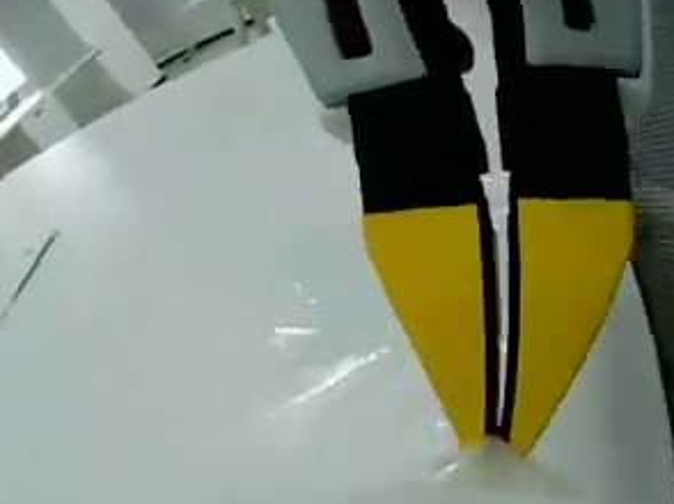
If you stretched a string from the spot at pixel 588,326 straight to the spot at pixel 8,193, how long would it be?
A) 116.6 cm
B) 228.1 cm
A)
What depth does the camera see the spot at pixel 588,326 at?
A) 3.5 cm
B) 7.3 cm
B)
How far off is the spot at pixel 230,207 from the spot at pixel 72,143?
A) 73.2 cm
B) 36.6 cm
A)
